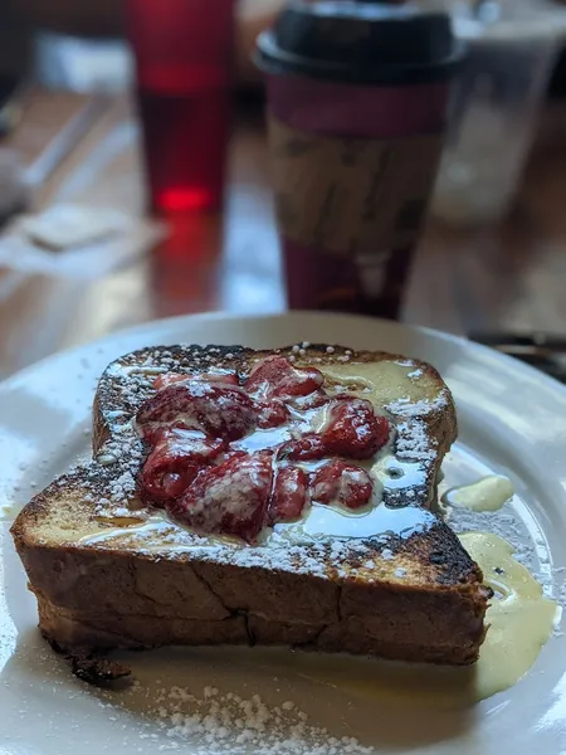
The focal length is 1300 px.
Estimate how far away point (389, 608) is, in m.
0.336
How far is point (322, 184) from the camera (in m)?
0.460
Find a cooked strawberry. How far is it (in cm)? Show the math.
Pixel: (198, 410)
Endpoints: (138, 410), (255, 410)
Apparent size = 255 − 138 = 117 px
True size ≈ 3.4 cm
Distance from the camera = focal length × true size ÷ apparent size = 1300 × 3.4 ÷ 117 = 37.8 cm
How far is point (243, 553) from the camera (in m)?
0.336
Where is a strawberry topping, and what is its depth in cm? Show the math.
Pixel: (257, 475)
Endpoints: (149, 454), (388, 437)
Apparent size = √((388 − 149)² + (454 − 437)²) = 240 px
True size ≈ 6.7 cm
Distance from the camera = focal length × true size ÷ apparent size = 1300 × 6.7 ÷ 240 = 36.3 cm
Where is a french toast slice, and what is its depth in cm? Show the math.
Pixel: (276, 574)
Endpoints: (15, 536), (453, 536)
Apparent size = 453 − 15 = 438 px
True size ≈ 11.5 cm
Distance from the camera = focal length × true size ÷ apparent size = 1300 × 11.5 ÷ 438 = 34.1 cm
